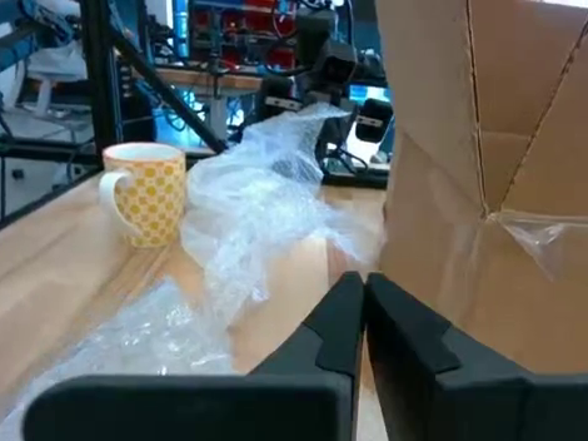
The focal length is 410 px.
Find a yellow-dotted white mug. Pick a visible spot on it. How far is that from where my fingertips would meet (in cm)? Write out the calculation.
Where the fingertips would meet: pixel (375, 296), depth ~ 10.9 cm
Yellow-dotted white mug: pixel (149, 188), depth ~ 40.8 cm
Forward = object depth - fingertip depth = 40.8 - 10.9 = 29.9 cm
Right of the fingertips ~ -19.9 cm
Down from the fingertips ~ -5.8 cm
Total distance = sqrt(forward**2 + right**2 + down**2) = sqrt(29.9**2 + (-19.9)**2 + (-5.8)**2) = 36.4 cm
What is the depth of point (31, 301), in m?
0.36
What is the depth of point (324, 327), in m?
0.07
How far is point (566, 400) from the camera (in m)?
0.04
